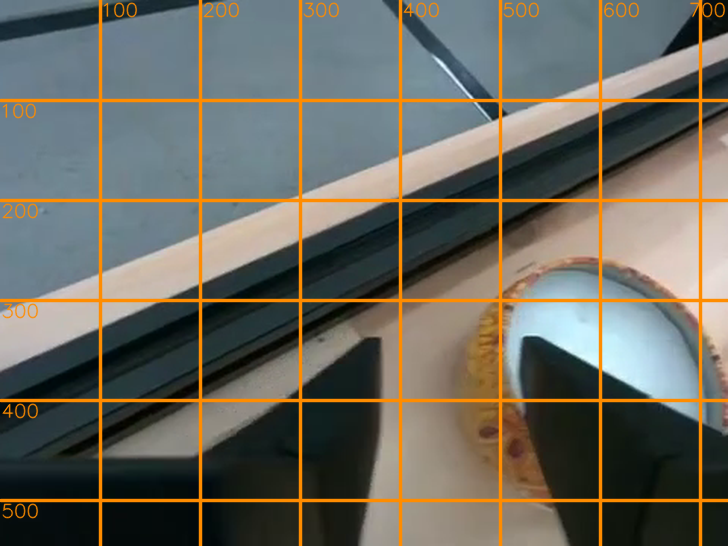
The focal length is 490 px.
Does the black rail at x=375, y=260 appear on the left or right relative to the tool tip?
left
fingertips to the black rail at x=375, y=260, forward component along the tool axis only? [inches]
1.9in
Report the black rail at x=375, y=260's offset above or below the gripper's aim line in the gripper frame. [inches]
0.3in up
